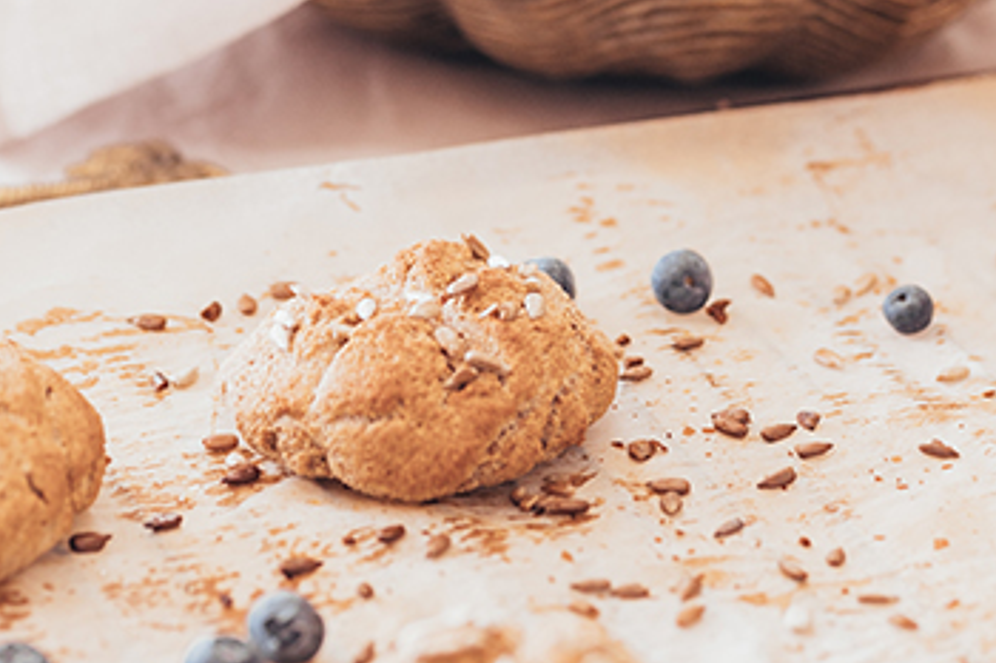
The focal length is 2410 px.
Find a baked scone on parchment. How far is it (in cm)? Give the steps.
Position in the image: (422, 377)
Endpoints: (229, 396), (616, 357)
Span in the image = sqrt((616 - 229)^2 + (396 - 357)^2) = 389 px
Physical span: about 8.0 cm
Distance from the camera = focal length * physical span / span in the image = 2410 * 8.0 / 389 = 49.6 cm
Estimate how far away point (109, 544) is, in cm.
47.7
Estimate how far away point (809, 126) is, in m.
0.634
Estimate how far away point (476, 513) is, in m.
0.489
